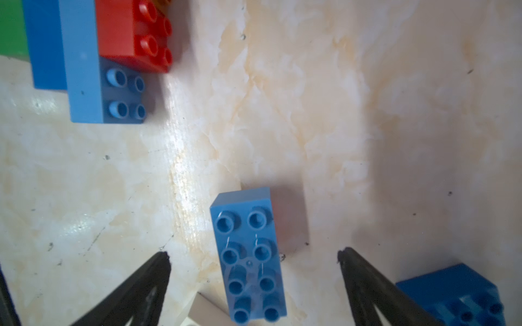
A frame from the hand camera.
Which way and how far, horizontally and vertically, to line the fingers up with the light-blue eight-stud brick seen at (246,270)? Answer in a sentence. The horizontal and vertical correction to target the light-blue eight-stud brick seen at (246,270) is 5 mm left and 5 mm down.
